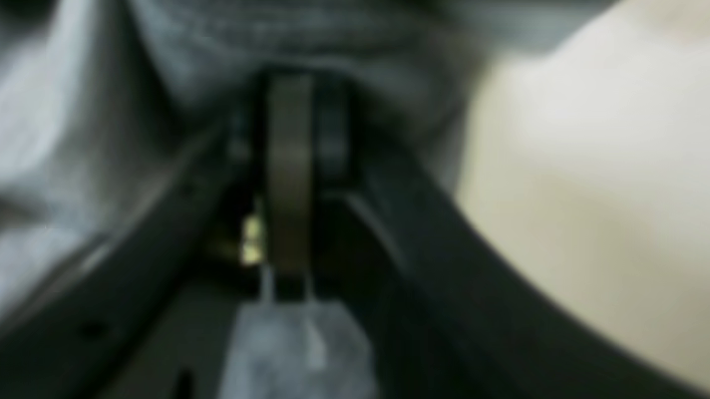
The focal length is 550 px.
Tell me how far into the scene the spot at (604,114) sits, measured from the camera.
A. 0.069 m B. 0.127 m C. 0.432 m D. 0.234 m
B
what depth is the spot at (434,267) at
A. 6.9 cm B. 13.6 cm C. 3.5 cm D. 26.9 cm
A
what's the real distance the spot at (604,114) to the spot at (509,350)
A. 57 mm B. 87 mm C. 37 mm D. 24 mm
B
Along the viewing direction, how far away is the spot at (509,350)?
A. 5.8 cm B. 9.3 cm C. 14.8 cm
A
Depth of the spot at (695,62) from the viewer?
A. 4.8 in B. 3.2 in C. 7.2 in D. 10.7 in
A
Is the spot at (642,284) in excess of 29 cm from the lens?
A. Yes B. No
B
